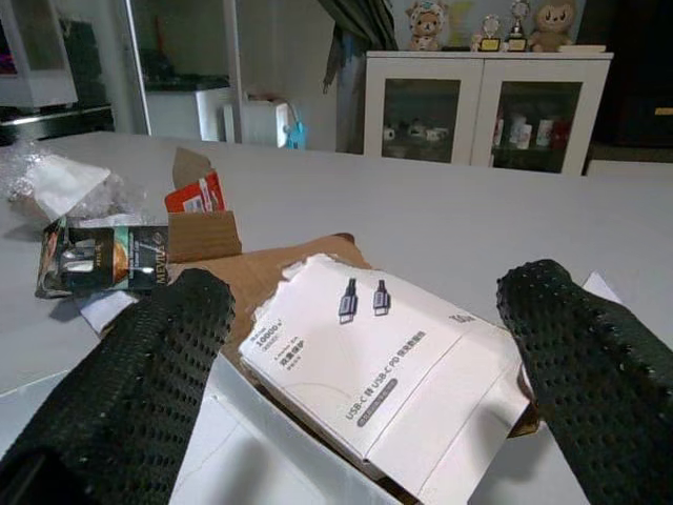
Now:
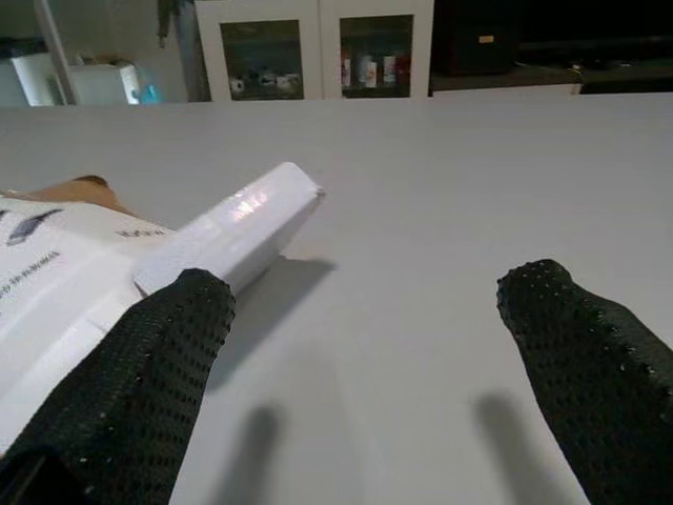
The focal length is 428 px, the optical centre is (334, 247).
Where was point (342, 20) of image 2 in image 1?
[504, 83]
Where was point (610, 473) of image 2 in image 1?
on the gripper
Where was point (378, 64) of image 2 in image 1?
[533, 127]
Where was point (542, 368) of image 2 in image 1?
on the gripper
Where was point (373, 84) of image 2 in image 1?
[525, 146]
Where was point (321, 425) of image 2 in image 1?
out of view
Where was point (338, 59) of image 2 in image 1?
[493, 120]
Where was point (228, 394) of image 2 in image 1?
out of view
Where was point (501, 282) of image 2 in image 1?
on the gripper
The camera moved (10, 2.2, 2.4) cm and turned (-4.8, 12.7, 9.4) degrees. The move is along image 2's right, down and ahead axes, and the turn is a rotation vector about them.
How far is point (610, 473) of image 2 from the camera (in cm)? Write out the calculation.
Match in image 1: it moves with the camera, so can't triangulate
Depth ≈ 6.8 cm
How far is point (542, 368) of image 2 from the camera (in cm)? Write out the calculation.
Match in image 1: it moves with the camera, so can't triangulate
Depth ≈ 8.8 cm
